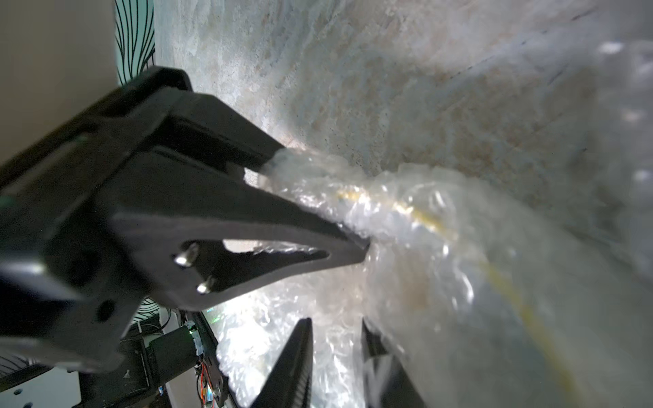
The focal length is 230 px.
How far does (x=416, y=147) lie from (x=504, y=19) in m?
0.053

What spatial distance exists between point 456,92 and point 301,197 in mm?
81

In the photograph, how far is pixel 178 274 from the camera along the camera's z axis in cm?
7.6

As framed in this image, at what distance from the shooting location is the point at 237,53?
211 mm

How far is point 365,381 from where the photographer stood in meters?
0.083

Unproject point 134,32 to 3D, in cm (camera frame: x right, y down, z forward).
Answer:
(-34.4, -27.7, 40.0)

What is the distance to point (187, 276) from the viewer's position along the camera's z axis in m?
0.079

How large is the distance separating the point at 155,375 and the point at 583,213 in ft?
1.576

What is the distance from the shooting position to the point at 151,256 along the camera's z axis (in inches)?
2.68

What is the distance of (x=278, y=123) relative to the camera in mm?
181

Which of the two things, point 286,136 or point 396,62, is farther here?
point 286,136

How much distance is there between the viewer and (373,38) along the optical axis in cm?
12.2

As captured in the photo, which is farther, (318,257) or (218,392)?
(218,392)

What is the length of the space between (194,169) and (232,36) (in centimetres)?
21.0

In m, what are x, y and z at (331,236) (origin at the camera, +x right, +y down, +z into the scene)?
(0.000, 0.011, 0.076)

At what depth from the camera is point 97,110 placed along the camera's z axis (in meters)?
0.068

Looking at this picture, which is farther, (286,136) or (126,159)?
(286,136)
